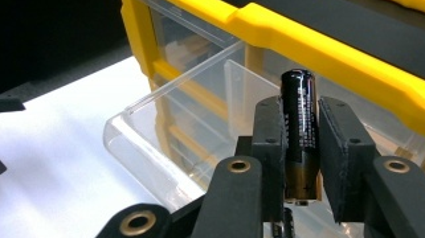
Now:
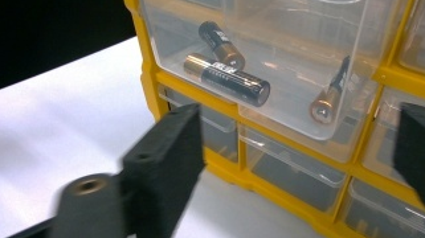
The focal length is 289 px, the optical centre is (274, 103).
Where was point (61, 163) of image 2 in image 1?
[80, 189]
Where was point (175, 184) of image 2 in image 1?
on the gripper
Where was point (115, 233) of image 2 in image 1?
on the gripper
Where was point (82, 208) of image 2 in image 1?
on the gripper
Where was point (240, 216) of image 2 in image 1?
out of view
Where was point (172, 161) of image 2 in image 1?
on the gripper
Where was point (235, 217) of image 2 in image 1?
out of view
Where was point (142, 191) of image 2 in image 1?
on the gripper
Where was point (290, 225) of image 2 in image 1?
out of view
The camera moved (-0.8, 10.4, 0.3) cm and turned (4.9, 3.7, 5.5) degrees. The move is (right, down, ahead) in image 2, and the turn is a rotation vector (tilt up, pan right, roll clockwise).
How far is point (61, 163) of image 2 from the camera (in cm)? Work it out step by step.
Same point in image 1: (80, 189)
Lens distortion: small
Corrected for the turn = (80, 189) rotated by (-4.9, -3.7, -5.5) degrees = (56, 242)
Disparity in y = 242 - 163 = 79 px
Pixels from centre = 242 - 103 = 139 px
Depth = (focal length * move down - pixels from centre * move ahead) / disparity = (289 * 10.4 - 139 * 0.3) / 79 = (3005.6 - 41.7) / 79 = 2963.9 / 79 = 37.5 cm
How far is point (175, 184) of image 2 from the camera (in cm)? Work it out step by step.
Same point in image 1: it moves with the camera, so can't triangulate
Depth ~ 7.5 cm
